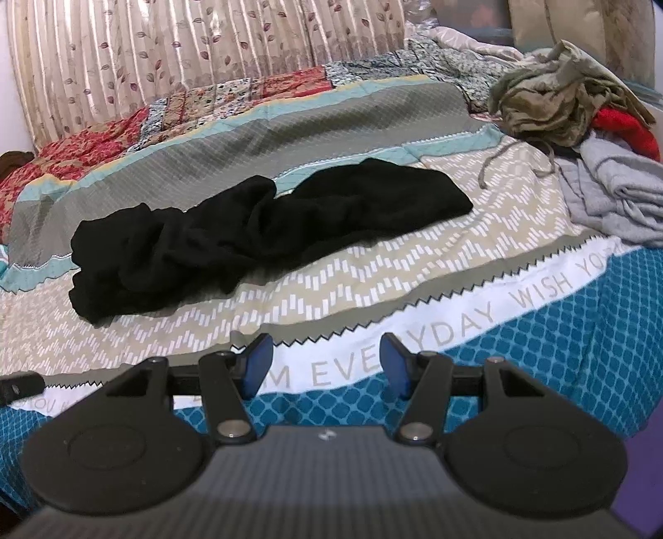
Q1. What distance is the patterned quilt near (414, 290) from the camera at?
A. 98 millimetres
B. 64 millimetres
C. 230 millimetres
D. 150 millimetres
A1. C

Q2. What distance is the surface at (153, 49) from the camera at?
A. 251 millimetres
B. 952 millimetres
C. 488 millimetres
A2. B

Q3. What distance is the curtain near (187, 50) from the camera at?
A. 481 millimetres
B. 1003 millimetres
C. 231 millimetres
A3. B

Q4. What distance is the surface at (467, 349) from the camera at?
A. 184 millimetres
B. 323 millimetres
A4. A

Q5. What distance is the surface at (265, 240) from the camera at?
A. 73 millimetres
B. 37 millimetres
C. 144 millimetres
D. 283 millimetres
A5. D

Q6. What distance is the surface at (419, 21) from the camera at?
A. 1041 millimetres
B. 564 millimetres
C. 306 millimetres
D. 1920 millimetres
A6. A

